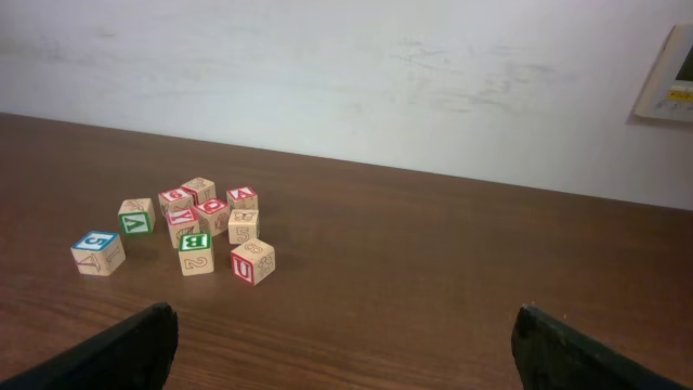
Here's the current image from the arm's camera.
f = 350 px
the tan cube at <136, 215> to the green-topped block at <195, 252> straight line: 10.6 cm
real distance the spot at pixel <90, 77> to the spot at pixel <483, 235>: 75.5 cm
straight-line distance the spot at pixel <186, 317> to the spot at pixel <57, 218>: 25.3 cm
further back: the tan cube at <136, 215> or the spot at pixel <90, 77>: the spot at pixel <90, 77>
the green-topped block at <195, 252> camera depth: 34.8 cm
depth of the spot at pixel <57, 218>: 42.6 cm
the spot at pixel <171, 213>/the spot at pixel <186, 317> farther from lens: the spot at pixel <171, 213>
